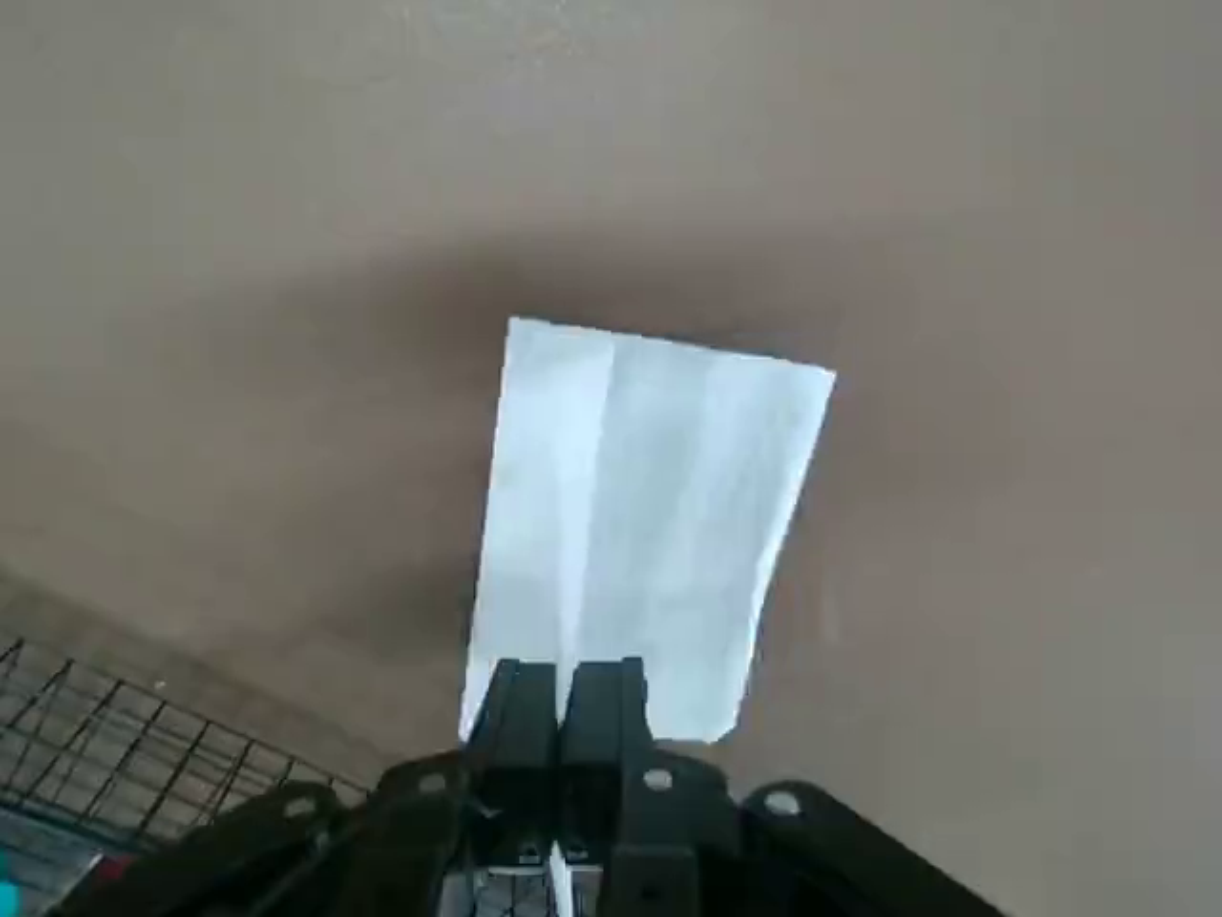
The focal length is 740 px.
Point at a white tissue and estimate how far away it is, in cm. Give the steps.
Position in the image: (638, 516)
Edges: (483, 527), (775, 563)
Size in pixels = sqrt((775 - 483)^2 + (563 - 527)^2) = 294 px
Real size ≈ 8.6 cm
Distance from the camera = focal length * real size / size in pixels = 740 * 8.6 / 294 = 21.6 cm
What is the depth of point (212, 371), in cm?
18.7
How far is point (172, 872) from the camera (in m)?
0.082
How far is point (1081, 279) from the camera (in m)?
0.192
